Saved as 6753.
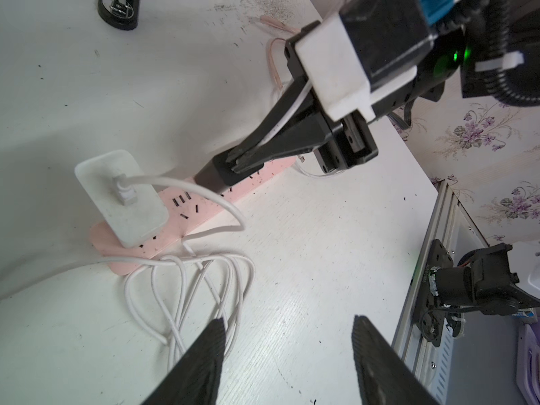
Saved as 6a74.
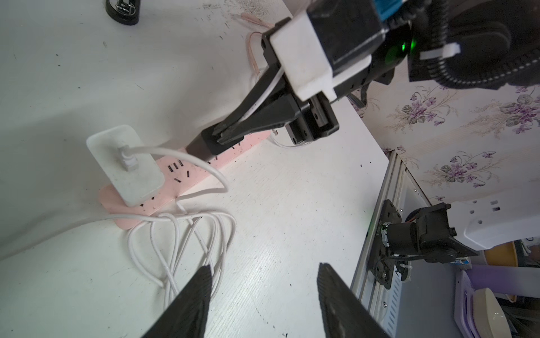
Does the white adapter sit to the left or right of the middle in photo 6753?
Left
